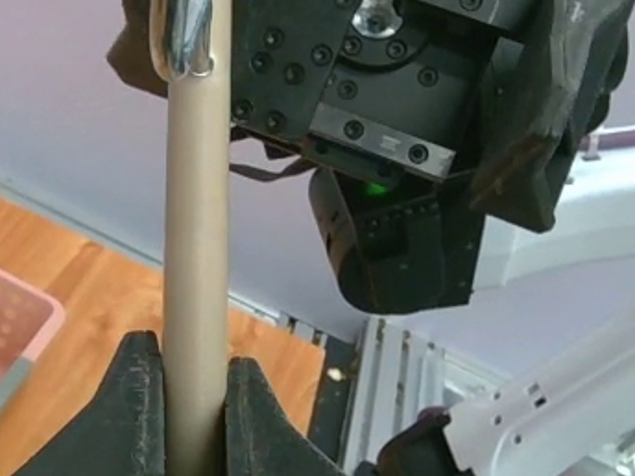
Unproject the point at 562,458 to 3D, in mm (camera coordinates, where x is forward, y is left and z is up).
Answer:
(499, -146, -134)

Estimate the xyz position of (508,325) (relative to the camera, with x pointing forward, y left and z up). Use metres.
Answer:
(0.866, -0.197, -0.093)

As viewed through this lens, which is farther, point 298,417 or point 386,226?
point 298,417

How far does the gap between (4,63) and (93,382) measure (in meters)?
0.365

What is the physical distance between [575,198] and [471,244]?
0.053 meters

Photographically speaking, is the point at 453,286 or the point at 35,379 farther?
the point at 35,379

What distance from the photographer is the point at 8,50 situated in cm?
78.1

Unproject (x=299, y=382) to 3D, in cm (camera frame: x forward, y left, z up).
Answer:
(74.5, 1.8, -13.6)

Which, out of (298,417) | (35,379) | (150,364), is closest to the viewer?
(150,364)

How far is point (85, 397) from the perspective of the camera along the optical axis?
61.4 centimetres

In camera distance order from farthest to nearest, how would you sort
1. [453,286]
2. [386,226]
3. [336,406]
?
[336,406] → [453,286] → [386,226]

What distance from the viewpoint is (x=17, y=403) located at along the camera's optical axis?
58.1cm

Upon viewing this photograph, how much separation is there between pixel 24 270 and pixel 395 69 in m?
0.535

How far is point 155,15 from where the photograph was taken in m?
0.125

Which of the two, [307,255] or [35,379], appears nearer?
[35,379]

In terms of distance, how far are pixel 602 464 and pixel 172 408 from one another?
827mm

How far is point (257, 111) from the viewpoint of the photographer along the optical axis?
0.231m

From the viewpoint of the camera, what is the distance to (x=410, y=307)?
355mm

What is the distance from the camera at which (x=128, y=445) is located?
0.094 m

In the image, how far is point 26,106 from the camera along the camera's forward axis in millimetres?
809

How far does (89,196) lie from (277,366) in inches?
11.44

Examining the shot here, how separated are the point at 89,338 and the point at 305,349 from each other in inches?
8.72

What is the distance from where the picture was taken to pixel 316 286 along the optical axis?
86.9 cm
